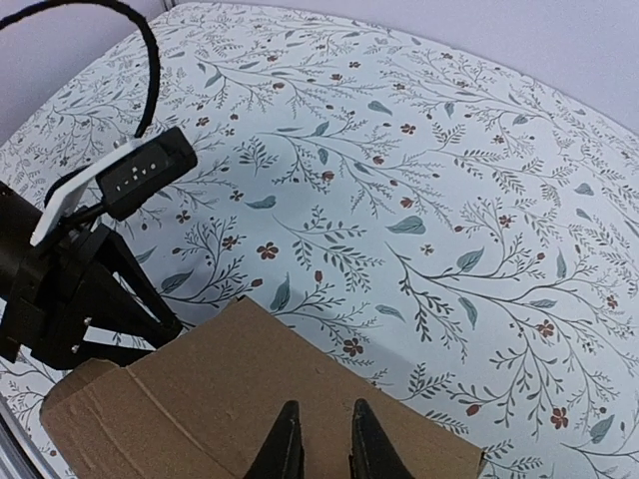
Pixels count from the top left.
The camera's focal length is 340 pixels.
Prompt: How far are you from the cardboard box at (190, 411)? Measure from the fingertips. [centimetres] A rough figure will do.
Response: 7 cm

